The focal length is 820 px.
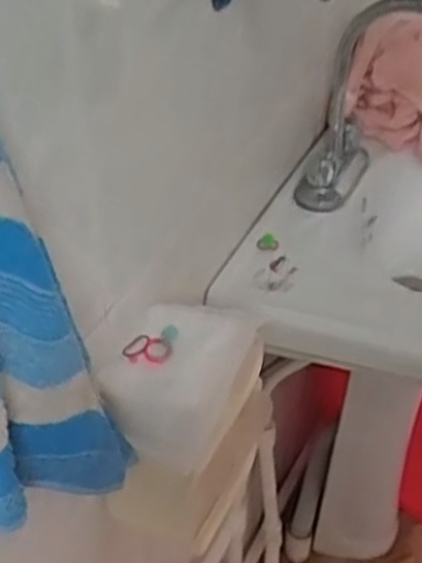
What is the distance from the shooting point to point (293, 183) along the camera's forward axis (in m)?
1.19

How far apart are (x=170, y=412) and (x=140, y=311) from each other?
13.0 cm

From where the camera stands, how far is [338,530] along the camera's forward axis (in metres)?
1.58

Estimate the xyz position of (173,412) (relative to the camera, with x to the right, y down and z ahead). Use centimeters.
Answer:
(-3.5, 12.6, 77.3)

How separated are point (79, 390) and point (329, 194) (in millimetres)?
659

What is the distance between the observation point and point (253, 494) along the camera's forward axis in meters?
1.40

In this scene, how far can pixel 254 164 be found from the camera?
123.1 centimetres

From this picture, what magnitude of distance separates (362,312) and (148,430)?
1.102 ft

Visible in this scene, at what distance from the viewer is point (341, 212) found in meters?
1.14

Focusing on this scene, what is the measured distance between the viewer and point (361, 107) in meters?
1.26

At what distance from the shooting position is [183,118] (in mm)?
1065

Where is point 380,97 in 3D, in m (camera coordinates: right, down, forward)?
(0.235, -0.252, 1.270)

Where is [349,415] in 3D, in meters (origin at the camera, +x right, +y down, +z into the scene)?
(0.247, 0.244, 1.493)

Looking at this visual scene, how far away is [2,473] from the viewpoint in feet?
1.61

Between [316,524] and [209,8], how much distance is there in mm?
1036

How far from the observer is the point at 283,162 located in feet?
4.16

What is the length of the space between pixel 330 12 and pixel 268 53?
11.9 cm

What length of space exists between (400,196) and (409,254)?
83 mm
